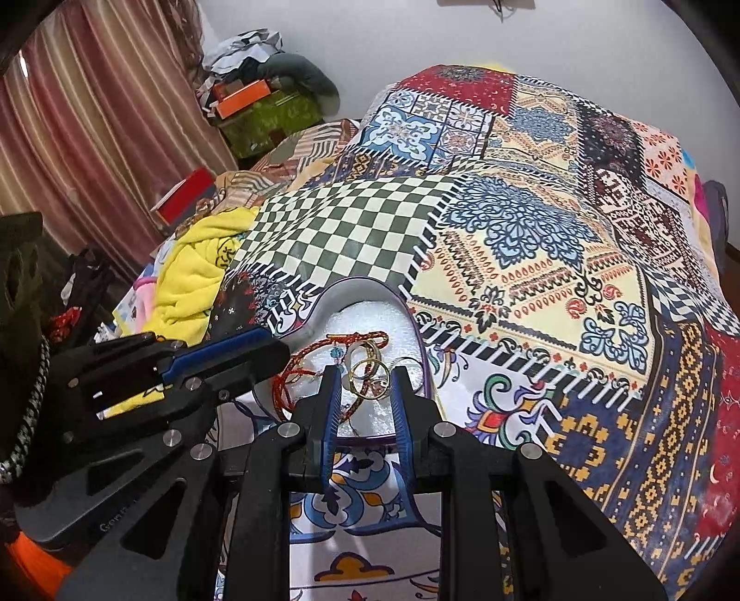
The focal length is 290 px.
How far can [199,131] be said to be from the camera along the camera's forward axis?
4.238 feet

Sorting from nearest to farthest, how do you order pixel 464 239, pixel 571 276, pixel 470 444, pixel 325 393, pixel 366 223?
pixel 470 444 < pixel 325 393 < pixel 571 276 < pixel 464 239 < pixel 366 223

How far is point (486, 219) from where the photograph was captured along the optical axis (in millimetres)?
184

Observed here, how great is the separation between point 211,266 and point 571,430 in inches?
19.14

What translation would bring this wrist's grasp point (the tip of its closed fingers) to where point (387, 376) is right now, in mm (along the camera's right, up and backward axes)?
(13, 0, -16)

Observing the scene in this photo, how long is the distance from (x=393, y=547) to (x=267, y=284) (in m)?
0.21

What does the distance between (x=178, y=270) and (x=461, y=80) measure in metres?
0.66

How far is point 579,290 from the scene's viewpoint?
0.14 m

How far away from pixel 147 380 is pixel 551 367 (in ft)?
0.68

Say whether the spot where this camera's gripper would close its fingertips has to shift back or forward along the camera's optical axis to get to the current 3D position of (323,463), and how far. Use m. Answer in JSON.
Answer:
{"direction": "back", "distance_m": 0.059}

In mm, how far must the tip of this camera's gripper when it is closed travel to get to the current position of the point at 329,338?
46

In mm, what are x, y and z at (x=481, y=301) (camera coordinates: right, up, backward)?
(73, 3, -163)

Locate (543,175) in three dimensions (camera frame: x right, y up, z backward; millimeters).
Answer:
(274, 196, -333)

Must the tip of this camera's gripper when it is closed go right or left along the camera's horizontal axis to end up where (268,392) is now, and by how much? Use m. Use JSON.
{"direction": "left", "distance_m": 0.054}

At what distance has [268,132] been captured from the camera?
48.48 inches

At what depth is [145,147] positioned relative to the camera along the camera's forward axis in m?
1.12

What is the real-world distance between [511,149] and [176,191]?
114.4 centimetres

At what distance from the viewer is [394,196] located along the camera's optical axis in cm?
22.7

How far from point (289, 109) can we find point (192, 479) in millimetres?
1671

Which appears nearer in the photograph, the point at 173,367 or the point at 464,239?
the point at 173,367

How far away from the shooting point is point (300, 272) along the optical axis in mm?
229

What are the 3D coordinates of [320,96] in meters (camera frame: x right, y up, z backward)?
(-0.237, 1.232, -1.340)

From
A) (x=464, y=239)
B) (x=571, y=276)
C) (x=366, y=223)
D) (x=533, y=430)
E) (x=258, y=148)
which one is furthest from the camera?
(x=258, y=148)

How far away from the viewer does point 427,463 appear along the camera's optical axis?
6.9 cm

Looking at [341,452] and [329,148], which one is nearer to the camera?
[341,452]

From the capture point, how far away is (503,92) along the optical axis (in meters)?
0.41

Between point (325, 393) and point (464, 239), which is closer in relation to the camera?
point (325, 393)
